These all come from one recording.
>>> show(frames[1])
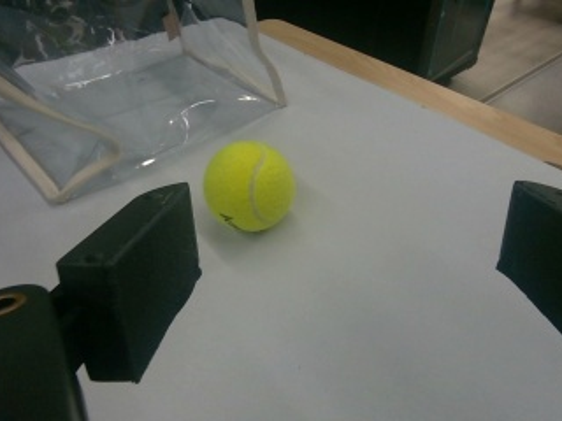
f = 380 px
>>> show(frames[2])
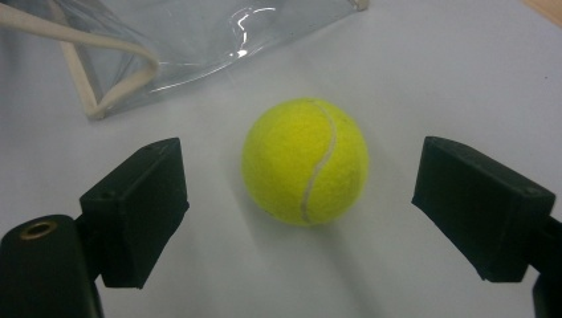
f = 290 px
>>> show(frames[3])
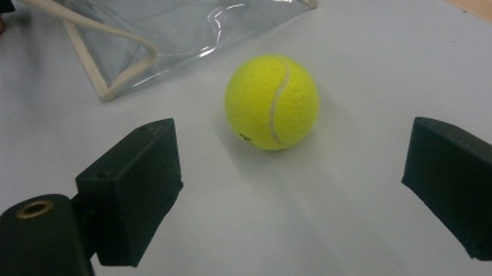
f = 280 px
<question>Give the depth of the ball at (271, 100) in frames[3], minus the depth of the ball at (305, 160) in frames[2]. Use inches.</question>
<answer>1.9</answer>
